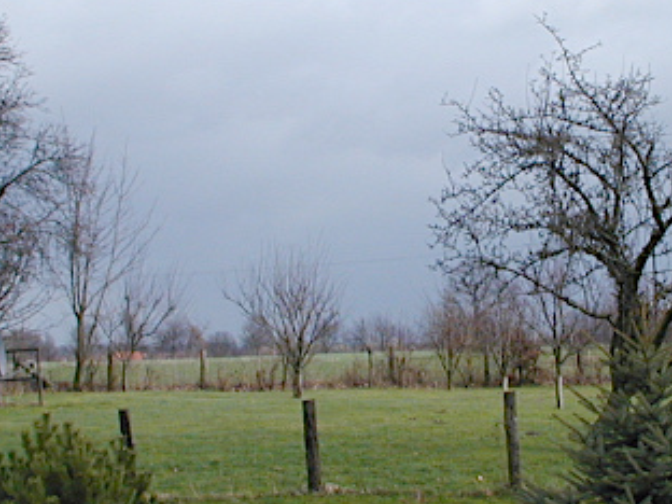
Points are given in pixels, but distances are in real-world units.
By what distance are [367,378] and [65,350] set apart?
54.5ft

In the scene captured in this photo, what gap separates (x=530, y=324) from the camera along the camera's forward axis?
35.2 metres

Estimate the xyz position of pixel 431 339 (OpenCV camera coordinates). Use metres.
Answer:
(3.71, 3.37, 44.67)

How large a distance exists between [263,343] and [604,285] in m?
27.7

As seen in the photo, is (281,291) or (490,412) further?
(281,291)

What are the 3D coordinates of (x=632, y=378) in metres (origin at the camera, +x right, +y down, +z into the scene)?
(1.93, 0.82, 7.42)

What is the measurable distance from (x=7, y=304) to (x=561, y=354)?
15454 mm

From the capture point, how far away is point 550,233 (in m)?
15.0

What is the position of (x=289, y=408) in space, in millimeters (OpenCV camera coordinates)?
(-1208, 4178, 31311)

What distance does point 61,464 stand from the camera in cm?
677

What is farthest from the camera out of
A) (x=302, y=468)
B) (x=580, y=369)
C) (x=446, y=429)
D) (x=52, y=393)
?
(x=52, y=393)

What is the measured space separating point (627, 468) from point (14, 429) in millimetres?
21100

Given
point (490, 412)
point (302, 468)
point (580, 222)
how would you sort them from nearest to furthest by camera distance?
point (580, 222), point (302, 468), point (490, 412)

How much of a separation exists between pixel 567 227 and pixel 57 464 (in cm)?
886

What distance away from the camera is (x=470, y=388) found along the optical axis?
40.7 meters

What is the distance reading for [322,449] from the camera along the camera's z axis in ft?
67.5

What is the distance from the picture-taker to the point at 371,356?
4546cm

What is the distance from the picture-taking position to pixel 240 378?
4576 cm

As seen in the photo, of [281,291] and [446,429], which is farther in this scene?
[281,291]

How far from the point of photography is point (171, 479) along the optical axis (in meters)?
17.6

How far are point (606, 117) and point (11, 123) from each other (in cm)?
966

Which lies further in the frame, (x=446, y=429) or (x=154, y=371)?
(x=154, y=371)

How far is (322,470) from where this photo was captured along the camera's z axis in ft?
57.9
